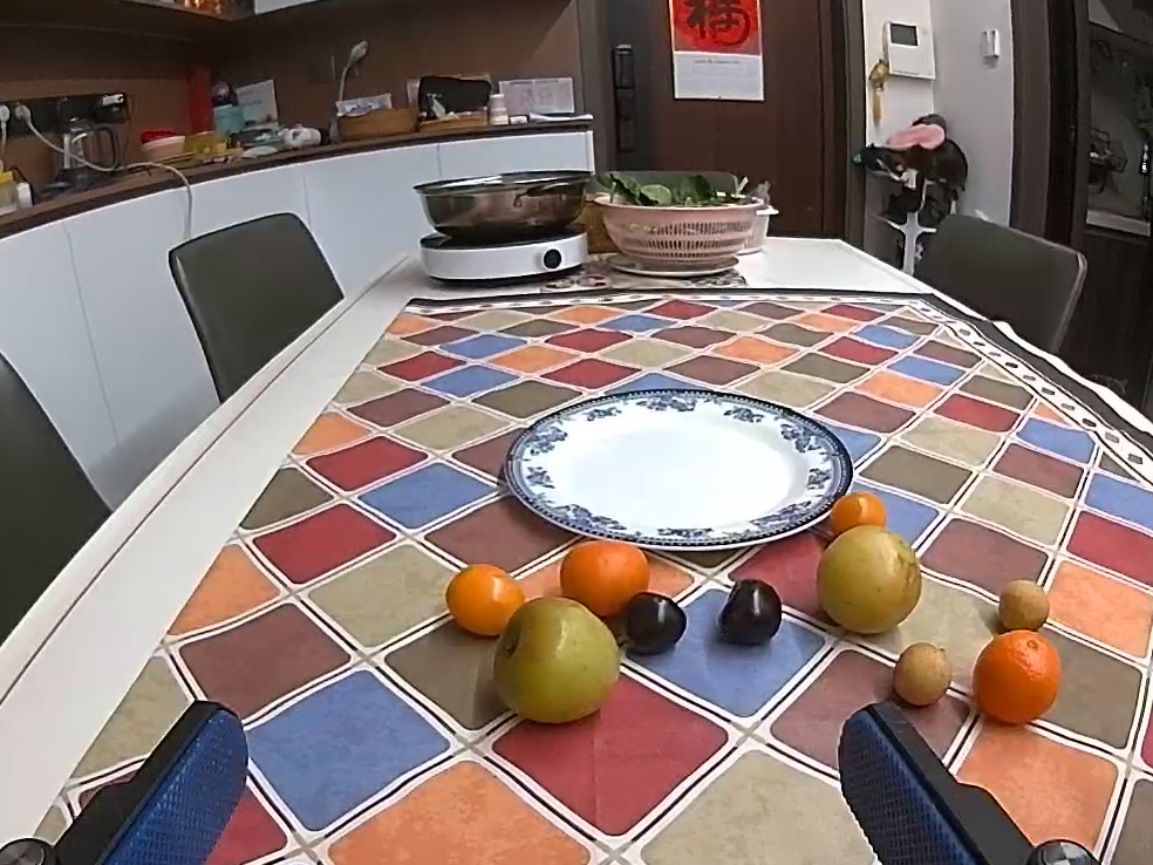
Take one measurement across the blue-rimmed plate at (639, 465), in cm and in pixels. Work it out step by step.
Real span: about 21.9 cm
Edge pixels: (506, 462), (851, 474)
Span in pixels = sqrt((851 - 506)^2 + (474 - 462)^2) = 345 px
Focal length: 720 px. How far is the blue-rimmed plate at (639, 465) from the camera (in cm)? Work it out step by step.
Distance from the camera = focal length * real span / span in pixels = 720 * 21.9 / 345 = 45.7 cm
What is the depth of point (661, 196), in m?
1.050
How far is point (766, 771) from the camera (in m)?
0.249
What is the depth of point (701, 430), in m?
0.512
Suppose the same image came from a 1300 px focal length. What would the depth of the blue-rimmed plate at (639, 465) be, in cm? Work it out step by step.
Distance from the camera = focal length * real span / span in pixels = 1300 * 21.9 / 345 = 82.5 cm
